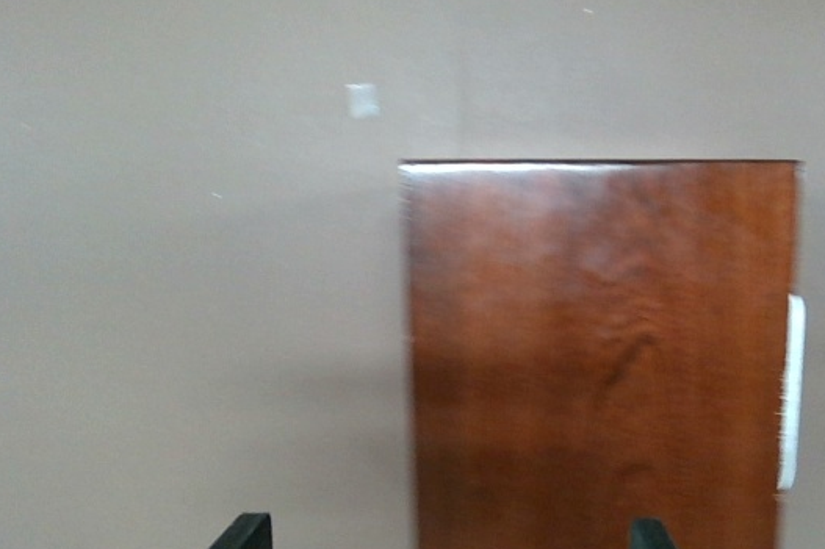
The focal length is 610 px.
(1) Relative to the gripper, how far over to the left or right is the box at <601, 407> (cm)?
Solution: 8.4 centimeters right.
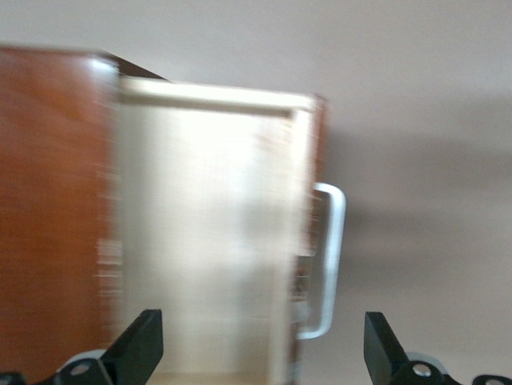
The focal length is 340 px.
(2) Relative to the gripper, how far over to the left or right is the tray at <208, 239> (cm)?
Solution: 7.2 centimeters left.
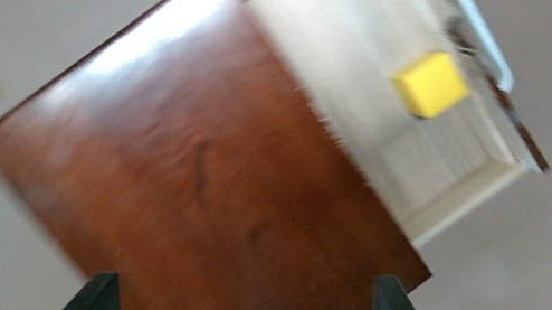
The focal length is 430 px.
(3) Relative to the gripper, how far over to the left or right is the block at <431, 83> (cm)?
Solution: 16.9 centimeters right.
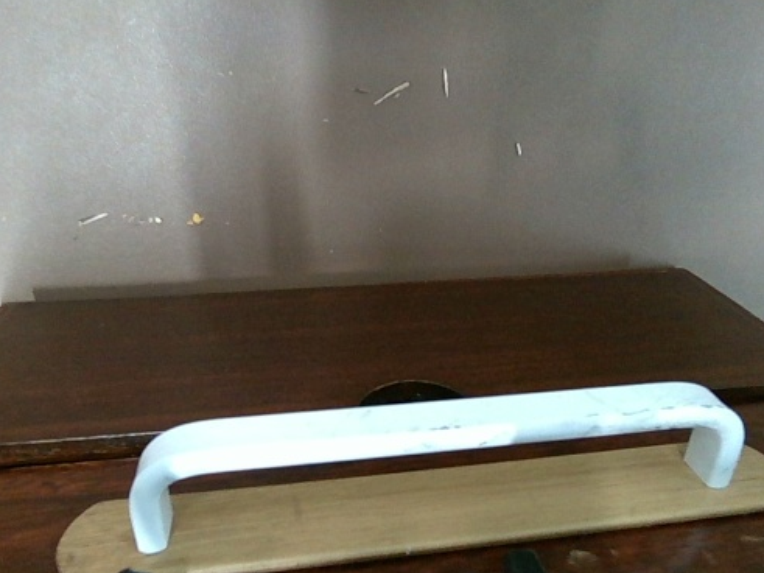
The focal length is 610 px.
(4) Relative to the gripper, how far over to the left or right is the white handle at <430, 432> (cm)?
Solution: 2.7 centimeters right.
